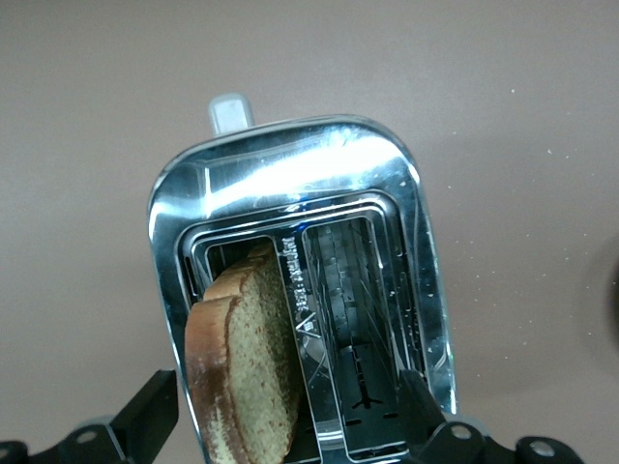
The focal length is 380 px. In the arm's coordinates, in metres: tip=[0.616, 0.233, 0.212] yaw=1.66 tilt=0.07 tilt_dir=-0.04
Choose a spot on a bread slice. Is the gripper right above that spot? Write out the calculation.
Bread slice: pixel (242, 360)
Going straight down, the gripper lands at: (294, 338)
Offset right in the image ≈ -0.023 m
Offset up in the image ≈ 0.004 m
Image right, in the arm's axes = (cos(yaw), sin(yaw)) = (cos(1.66), sin(1.66)) = (-0.089, 0.996)
Image up, in the arm's axes = (-sin(yaw), cos(yaw)) = (-0.996, -0.089)
Move = offset right × image right + offset up × image up = -0.023 × (-0.089, 0.996) + 0.004 × (-0.996, -0.089) = (-0.002, -0.023) m
Target = tip + move = (0.616, 0.233) + (-0.002, -0.023) = (0.614, 0.210) m
Length of the move = √((-0.002)² + (-0.023)²) = 0.023 m
Lined up (within 0.02 m)? 0.023 ≥ 0.02, so no
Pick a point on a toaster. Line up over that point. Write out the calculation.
Toaster: pixel (325, 188)
Going straight down, the gripper lands at: (294, 338)
Offset right in the image ≈ 0.018 m
Offset up in the image ≈ 0.081 m
Image right, in the arm's axes = (cos(yaw), sin(yaw)) = (cos(1.66), sin(1.66)) = (-0.089, 0.996)
Image up, in the arm's axes = (-sin(yaw), cos(yaw)) = (-0.996, -0.089)
Move = offset right × image right + offset up × image up = 0.018 × (-0.089, 0.996) + 0.081 × (-0.996, -0.089) = (-0.082, 0.011) m
Target = tip + move = (0.616, 0.233) + (-0.082, 0.011) = (0.534, 0.244) m
Length of the move = √((-0.082)² + 0.011²) = 0.083 m
Already lined up (within 0.02 m)? 0.083 ≥ 0.02, so no
